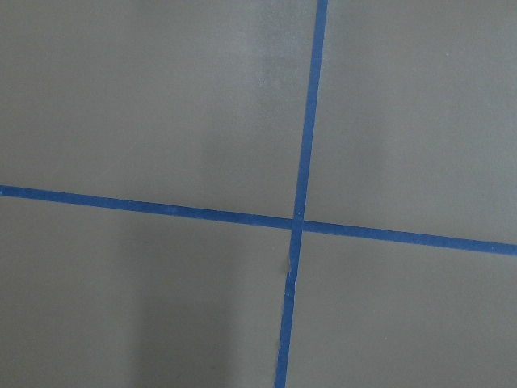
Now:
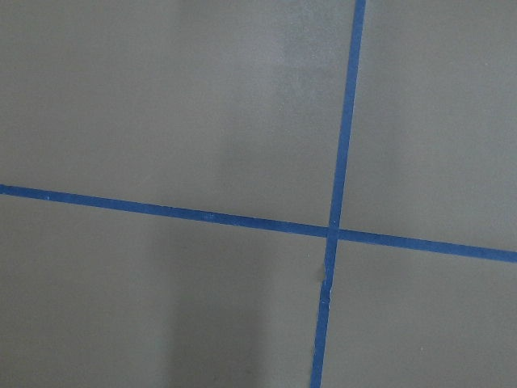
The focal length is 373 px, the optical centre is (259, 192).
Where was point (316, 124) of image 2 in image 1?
[280, 115]
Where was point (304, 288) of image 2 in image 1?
[269, 280]
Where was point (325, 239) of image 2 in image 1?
[289, 231]
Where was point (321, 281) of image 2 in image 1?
[286, 273]
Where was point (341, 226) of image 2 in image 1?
[305, 218]
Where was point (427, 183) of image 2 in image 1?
[390, 173]
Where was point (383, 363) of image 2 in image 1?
[348, 353]
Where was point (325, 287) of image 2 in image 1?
[290, 279]
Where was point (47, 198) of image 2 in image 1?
out of view
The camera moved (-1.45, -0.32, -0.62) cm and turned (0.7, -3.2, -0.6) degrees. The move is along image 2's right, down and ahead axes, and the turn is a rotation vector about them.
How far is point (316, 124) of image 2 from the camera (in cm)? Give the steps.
Match in image 1: (280, 115)
Lens distortion: small
With the camera's turn undone = (280, 115) rotated by (-0.7, 3.2, 0.6) degrees = (302, 120)
Shift in x = 302 - 316 = -14 px
Pixels from centre = 302 - 259 = 43 px
Depth = (focal length * move right - pixels from centre * move ahead) / shift = (373 * (-1.45) - 43 * (-0.62)) / (-14) = (-540.85 - (-26.66)) / (-14) = -514.19 / (-14) = 36.7 cm
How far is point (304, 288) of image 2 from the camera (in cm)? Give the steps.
Match in image 1: (269, 280)
Lens distortion: small
With the camera's turn undone = (269, 280) rotated by (-0.7, 3.2, 0.6) degrees = (289, 285)
Shift in x = 289 - 304 = -15 px
Pixels from centre = 289 - 259 = 30 px
Depth = (focal length * move right - pixels from centre * move ahead) / shift = (373 * (-1.45) - 30 * (-0.62)) / (-15) = (-540.85 - (-18.6)) / (-15) = -522.25 / (-15) = 34.8 cm
